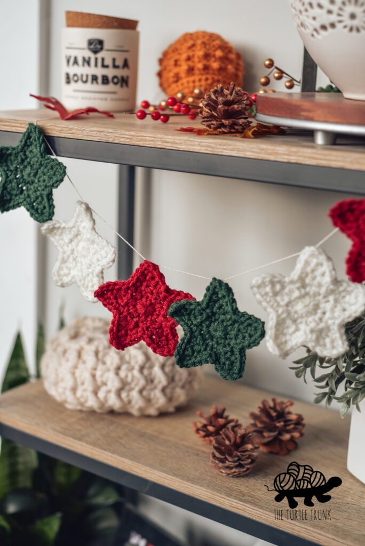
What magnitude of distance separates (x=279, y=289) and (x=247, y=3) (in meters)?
0.50

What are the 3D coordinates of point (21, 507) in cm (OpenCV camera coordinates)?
(-27, 40, 92)

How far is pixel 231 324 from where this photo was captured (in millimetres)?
521

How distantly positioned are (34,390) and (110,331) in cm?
39

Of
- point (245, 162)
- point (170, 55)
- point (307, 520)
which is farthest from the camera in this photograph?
point (170, 55)

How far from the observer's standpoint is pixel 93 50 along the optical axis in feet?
2.21

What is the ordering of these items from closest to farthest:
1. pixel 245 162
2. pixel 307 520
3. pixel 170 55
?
1. pixel 245 162
2. pixel 307 520
3. pixel 170 55

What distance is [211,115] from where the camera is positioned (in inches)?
21.8

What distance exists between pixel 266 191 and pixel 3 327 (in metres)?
0.64

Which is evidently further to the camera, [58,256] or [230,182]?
[230,182]

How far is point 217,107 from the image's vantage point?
1.81 feet

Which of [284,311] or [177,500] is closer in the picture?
[284,311]

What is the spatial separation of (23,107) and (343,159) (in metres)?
0.73

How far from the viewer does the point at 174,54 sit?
0.76 meters

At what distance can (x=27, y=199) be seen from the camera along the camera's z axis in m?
0.61

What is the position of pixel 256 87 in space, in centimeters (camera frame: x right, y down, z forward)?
(11, -27, 81)

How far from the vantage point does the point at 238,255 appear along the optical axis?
0.88m

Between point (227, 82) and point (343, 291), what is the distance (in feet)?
1.28

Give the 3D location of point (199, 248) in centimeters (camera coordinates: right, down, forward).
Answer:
(3, -4, 91)

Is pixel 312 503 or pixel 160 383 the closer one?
pixel 312 503

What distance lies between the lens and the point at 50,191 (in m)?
0.59

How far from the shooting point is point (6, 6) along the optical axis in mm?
981

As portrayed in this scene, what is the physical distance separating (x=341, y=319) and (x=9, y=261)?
2.60 feet
